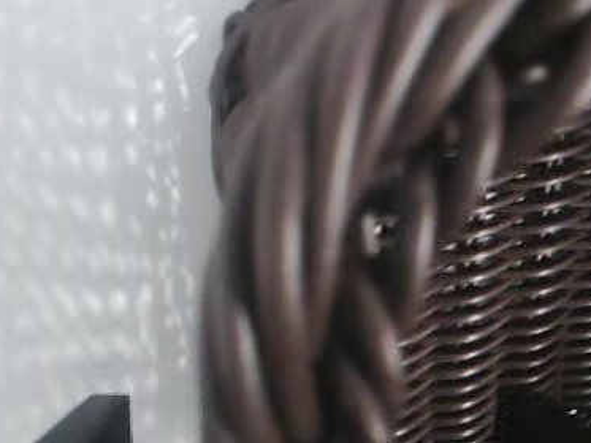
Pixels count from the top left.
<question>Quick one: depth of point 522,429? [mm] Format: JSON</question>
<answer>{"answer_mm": 110}</answer>
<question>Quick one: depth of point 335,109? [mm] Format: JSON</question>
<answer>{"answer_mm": 54}</answer>
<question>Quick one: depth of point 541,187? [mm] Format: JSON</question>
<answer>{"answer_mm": 189}</answer>
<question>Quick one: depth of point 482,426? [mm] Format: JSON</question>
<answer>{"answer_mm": 215}</answer>
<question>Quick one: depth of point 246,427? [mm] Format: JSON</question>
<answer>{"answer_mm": 63}</answer>
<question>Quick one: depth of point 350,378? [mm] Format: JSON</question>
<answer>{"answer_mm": 63}</answer>
